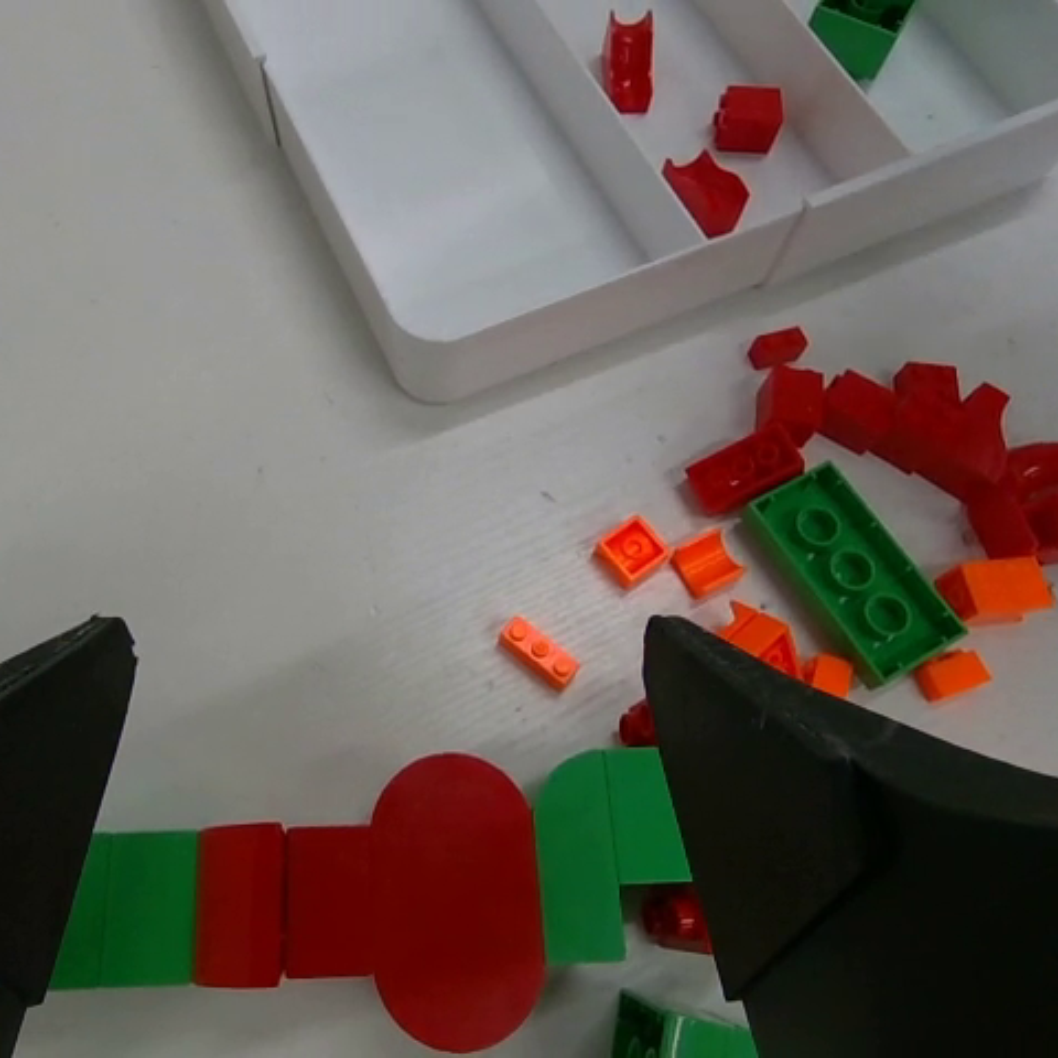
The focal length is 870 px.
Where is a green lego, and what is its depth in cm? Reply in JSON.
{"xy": [816, 527], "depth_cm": 26.3}
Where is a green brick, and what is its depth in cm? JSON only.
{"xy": [651, 858], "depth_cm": 20.0}
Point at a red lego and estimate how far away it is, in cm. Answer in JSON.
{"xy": [748, 120], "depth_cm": 31.0}
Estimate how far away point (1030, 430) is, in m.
0.280
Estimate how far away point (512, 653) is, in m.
0.256
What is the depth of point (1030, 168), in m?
0.304
